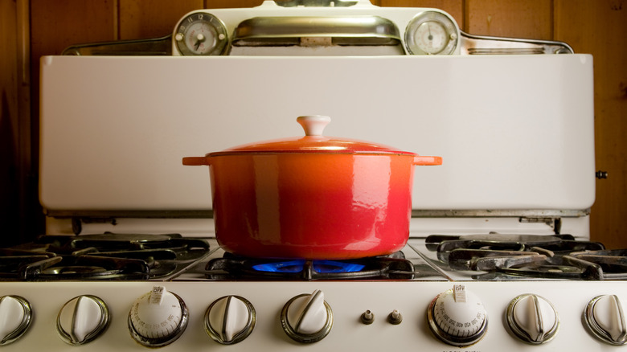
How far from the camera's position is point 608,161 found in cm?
113

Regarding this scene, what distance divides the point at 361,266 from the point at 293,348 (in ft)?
0.63

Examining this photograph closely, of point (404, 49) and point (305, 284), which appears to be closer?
point (305, 284)

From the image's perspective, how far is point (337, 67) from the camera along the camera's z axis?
3.23ft

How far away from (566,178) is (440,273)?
545mm

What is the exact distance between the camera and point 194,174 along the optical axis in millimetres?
983

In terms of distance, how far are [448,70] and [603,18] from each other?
1.59ft

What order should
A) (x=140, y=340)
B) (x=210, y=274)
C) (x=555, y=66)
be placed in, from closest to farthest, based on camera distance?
(x=140, y=340)
(x=210, y=274)
(x=555, y=66)

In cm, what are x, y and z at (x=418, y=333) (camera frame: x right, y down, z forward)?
(11, 17, 49)

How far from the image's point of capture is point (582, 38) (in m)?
1.14

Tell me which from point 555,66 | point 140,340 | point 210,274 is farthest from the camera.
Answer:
point 555,66

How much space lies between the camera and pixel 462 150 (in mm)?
971

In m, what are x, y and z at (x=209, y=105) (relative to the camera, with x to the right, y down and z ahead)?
(-0.22, -0.15, 0.99)

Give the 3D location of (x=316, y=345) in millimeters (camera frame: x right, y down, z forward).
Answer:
(3, 177, 482)

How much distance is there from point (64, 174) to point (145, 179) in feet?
0.55

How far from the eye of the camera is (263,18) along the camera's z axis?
997mm

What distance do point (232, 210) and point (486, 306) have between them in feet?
1.06

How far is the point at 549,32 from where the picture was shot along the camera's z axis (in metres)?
1.13

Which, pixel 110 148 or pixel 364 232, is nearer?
pixel 364 232

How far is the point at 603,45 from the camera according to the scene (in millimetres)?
1139

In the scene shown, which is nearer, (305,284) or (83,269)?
(305,284)

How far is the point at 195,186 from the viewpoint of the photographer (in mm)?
982

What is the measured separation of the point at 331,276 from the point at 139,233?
585 millimetres
